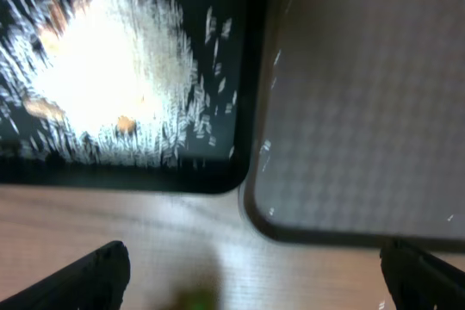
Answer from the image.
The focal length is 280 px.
how much to nudge the hand left or right for the black tray at pixel (390, 151)
Options: right by 126 millimetres | left by 126 millimetres
-> right by 126 millimetres
